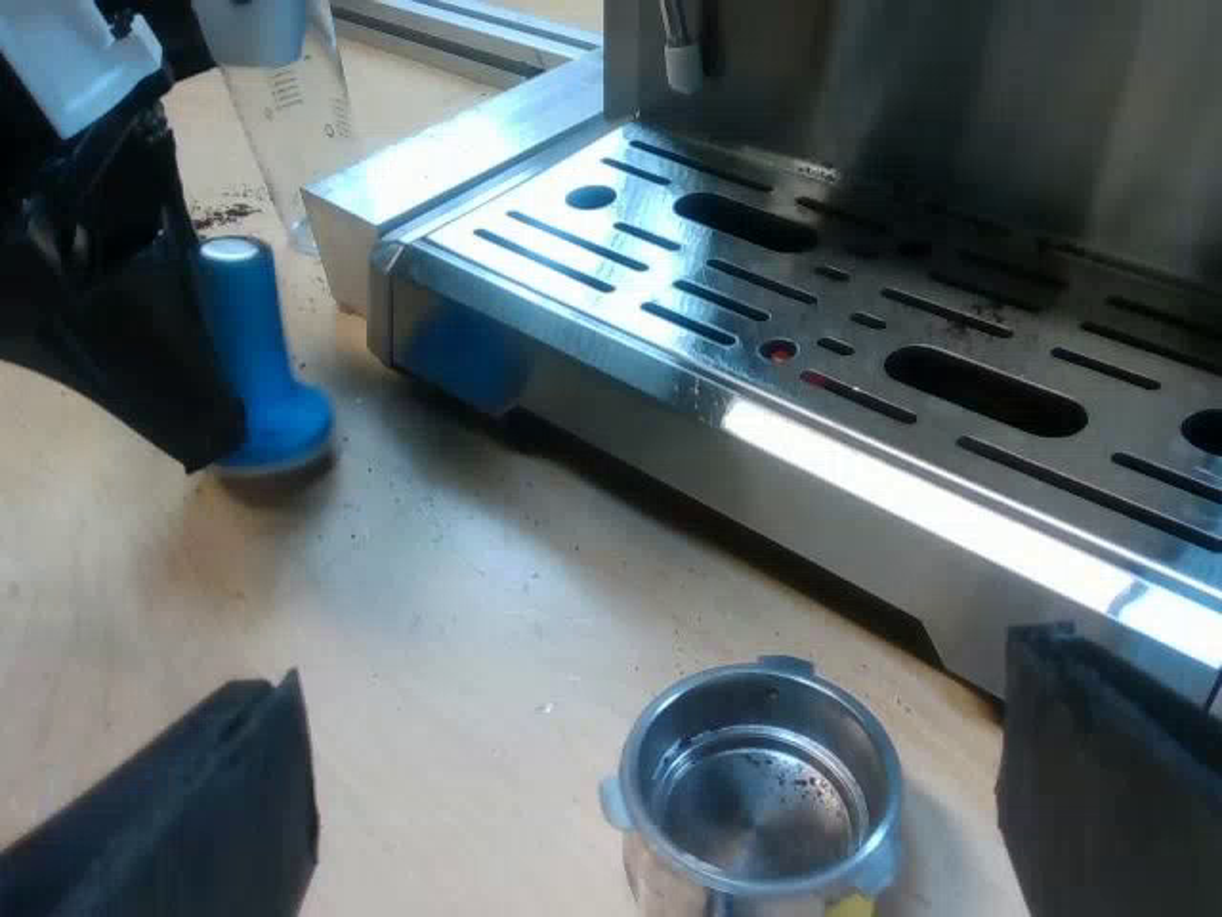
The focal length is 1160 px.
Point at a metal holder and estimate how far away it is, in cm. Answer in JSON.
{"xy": [760, 774], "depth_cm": 27.2}
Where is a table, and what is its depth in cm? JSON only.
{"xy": [478, 593], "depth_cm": 35.0}
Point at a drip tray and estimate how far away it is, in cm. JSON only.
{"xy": [802, 327], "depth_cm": 34.0}
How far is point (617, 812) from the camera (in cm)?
25.5
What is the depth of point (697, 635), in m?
0.33
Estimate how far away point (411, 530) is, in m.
0.37
